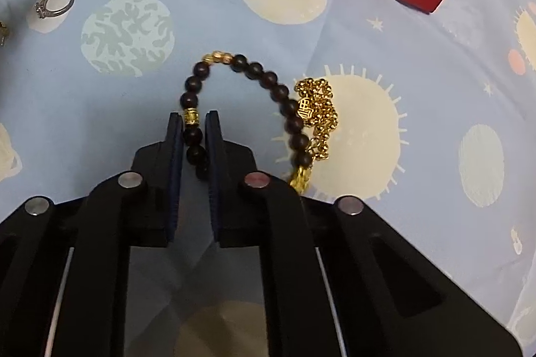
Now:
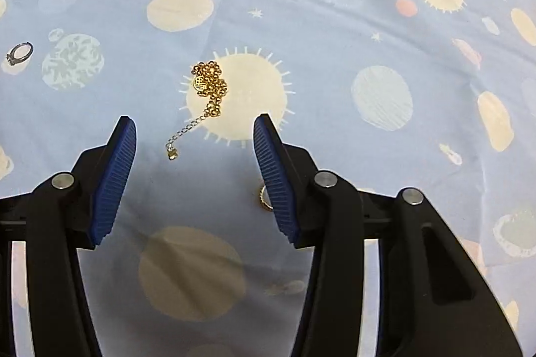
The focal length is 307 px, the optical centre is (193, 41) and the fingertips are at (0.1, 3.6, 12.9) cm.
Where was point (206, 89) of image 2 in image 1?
[312, 118]
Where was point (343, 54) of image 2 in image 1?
[459, 103]
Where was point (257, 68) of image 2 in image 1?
[374, 102]
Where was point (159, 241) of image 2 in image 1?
[213, 316]
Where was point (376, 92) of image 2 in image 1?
[478, 157]
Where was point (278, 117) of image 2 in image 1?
[388, 175]
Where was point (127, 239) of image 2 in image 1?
[169, 304]
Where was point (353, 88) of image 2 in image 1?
[461, 148]
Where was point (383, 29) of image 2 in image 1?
[495, 82]
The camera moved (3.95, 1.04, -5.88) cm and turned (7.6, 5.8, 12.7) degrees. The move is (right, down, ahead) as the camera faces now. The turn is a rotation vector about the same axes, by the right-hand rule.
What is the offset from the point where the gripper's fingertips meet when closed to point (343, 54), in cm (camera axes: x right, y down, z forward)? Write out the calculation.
Match in image 1: (459, 103)
Lens distortion: too large to triangulate
Depth ≈ 18.9 cm
Right of the camera ≈ 10.1 cm
Down from the camera ≈ 0.8 cm
From the fingertips = (right, down, depth) − fingertips = (10.1, 0.8, 18.9) − (0.1, 3.6, 12.9) = (10.0, -2.8, 6.0) cm
Is that point where the fingertips would close? no
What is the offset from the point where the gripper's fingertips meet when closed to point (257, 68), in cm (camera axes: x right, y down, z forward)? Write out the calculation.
Match in image 1: (374, 102)
Lens distortion: too large to triangulate
Depth ≈ 18.9 cm
Right of the camera = (x − centre x) × depth ÷ focal length = (257 − 193) × 18.9 ÷ 307 = 3.9 cm
Down from the camera = (y − centre y) × depth ÷ focal length = (68 − 41) × 18.9 ÷ 307 = 1.7 cm
From the fingertips = (right, down, depth) − fingertips = (3.9, 1.7, 18.9) − (0.1, 3.6, 12.9) = (3.8, -1.9, 6.0) cm
Is that point where the fingertips would close? no
